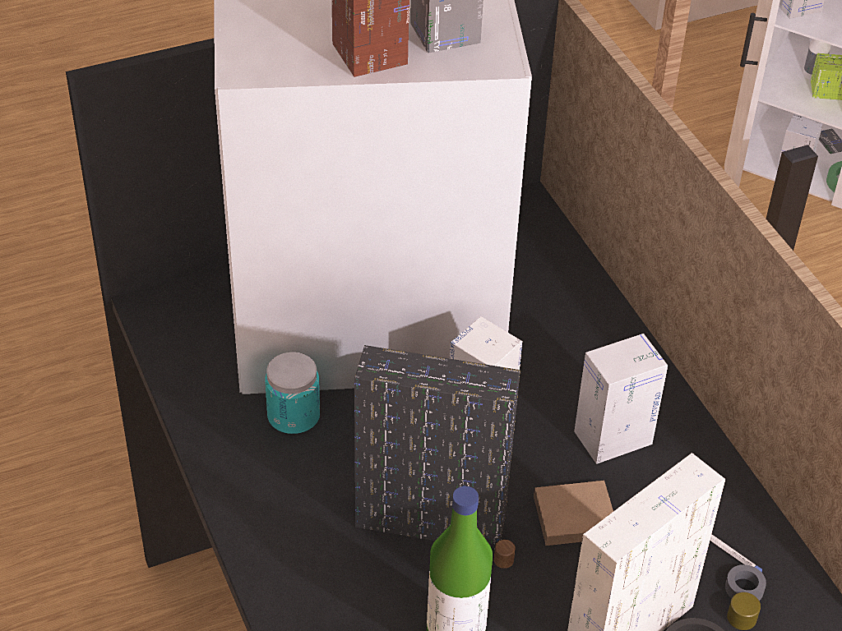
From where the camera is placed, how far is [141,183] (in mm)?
2383

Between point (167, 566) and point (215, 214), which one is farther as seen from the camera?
point (167, 566)

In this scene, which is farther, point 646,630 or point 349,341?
point 349,341

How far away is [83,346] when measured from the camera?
11.199 ft

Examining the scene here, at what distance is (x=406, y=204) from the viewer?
7.024 ft

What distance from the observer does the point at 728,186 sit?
2.159 metres

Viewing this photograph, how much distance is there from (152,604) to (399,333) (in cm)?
94.2

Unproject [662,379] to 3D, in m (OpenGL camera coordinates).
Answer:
(0.334, -0.088, -2.227)

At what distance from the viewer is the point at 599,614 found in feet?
6.369

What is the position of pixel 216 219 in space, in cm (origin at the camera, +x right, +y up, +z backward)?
(-31.6, 14.8, -249.3)

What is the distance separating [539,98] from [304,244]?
0.605m

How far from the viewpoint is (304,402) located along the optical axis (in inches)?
89.73

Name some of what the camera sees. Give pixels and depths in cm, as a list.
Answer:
- box (571,510): 221.5 cm
- cylinder (504,554): 215.0 cm

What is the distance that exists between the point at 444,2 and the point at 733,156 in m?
1.824

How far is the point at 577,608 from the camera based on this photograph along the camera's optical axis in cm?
197.5

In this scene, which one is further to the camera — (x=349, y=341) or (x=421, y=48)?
(x=349, y=341)

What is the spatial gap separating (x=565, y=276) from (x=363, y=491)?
59.9 cm

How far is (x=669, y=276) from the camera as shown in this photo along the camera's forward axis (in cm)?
237.7
